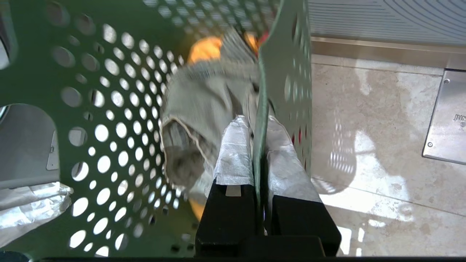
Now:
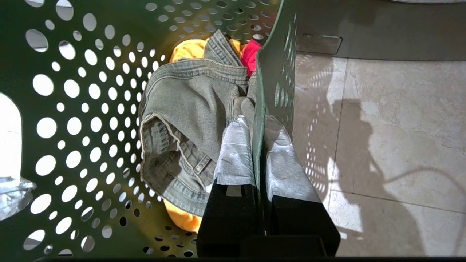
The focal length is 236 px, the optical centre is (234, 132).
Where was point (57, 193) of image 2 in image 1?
[92, 196]
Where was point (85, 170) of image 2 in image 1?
[115, 173]
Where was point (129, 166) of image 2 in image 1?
[155, 168]
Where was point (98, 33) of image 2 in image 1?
[116, 42]
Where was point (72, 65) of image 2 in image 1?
[95, 76]
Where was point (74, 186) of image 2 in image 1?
[107, 189]
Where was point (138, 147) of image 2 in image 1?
[161, 149]
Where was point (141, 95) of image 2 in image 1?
[161, 99]
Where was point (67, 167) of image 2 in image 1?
[99, 172]
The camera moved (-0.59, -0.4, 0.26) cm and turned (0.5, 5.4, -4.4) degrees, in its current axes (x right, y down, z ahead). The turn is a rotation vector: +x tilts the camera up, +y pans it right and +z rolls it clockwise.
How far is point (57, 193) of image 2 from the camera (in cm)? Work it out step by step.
Same point in image 1: (92, 196)
Lens distortion: small
Without the rotation = (92, 196) rotated by (-0.5, -5.4, 4.4) degrees = (54, 190)
Disparity in x = 54 - 57 = -3 px, too small to triangulate
Depth ~ 20.1 cm
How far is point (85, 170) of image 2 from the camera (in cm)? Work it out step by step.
Same point in image 1: (115, 173)
Lens distortion: small
Without the rotation = (115, 173) rotated by (-0.5, -5.4, 4.4) degrees = (82, 167)
Disparity in x = 82 - 85 = -3 px, too small to triangulate
Depth ~ 22.4 cm
